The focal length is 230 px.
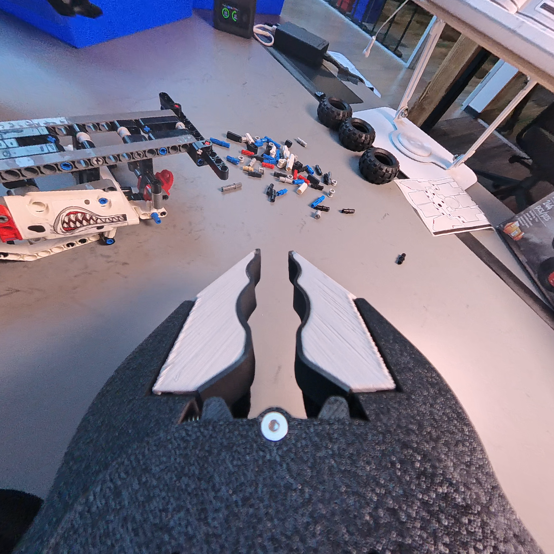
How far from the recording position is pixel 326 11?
343.2cm

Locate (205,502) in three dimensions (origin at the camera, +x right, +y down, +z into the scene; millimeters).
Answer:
(-13, 40, 41)

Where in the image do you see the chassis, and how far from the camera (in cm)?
(90, 150), 14.2 cm

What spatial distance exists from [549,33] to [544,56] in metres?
0.02

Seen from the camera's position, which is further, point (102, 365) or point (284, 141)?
point (284, 141)

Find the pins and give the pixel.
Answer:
(268, 166)

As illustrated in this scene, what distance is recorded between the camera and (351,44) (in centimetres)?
293.5

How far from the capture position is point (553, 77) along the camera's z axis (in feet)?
0.78

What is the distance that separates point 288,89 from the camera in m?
0.40

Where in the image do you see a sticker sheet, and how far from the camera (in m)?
[440,204], 0.339 m

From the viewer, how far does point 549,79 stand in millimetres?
241

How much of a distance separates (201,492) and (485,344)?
0.992 feet

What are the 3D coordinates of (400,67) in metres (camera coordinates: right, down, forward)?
(1.615, -2.736, 3.030)

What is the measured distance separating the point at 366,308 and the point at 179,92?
388 millimetres

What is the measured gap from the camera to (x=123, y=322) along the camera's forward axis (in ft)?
0.54

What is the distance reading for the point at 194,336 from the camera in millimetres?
78

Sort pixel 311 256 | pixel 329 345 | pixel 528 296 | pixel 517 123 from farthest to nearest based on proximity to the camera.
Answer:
pixel 517 123
pixel 528 296
pixel 311 256
pixel 329 345

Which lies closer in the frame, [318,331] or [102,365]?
[318,331]

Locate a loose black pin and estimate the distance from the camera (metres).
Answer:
[400,258], 0.264 metres

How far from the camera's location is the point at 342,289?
0.10m

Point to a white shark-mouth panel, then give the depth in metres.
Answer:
[75, 215], 0.149 metres
